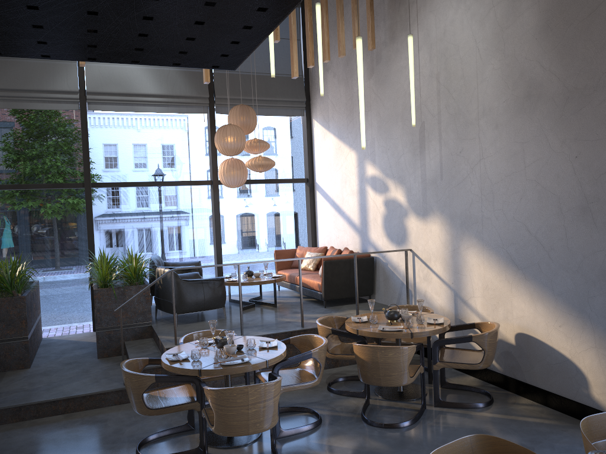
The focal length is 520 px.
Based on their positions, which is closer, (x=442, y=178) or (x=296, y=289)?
(x=442, y=178)

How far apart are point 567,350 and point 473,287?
131 cm

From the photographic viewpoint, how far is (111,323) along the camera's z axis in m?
6.82

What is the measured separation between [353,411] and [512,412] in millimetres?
1473

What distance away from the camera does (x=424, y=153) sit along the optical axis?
21.7 feet

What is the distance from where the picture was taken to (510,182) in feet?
17.3

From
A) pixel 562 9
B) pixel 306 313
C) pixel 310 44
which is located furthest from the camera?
pixel 306 313

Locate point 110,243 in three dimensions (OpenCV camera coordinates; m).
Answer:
(-9.16, 0.80, 25.04)

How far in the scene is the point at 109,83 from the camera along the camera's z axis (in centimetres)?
847

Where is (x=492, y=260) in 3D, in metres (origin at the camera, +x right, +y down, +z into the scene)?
(2.01, 0.36, 5.58)

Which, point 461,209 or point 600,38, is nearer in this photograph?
point 600,38

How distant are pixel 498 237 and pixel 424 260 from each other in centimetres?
137

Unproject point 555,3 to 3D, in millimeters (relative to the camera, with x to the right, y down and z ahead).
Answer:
(2246, -1988, 4671)

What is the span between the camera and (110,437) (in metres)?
4.73

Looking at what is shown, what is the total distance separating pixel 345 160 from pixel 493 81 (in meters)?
3.46

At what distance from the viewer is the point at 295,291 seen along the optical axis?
9.32 meters

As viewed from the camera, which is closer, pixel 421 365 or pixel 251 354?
pixel 251 354

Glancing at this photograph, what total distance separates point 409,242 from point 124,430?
4.11m

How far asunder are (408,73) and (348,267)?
9.21 feet

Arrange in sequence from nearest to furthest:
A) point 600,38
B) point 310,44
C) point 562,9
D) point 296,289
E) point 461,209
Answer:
point 600,38, point 562,9, point 461,209, point 310,44, point 296,289

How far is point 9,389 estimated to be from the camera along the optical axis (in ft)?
18.6

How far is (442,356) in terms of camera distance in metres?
5.28

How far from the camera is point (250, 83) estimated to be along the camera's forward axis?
9368 millimetres
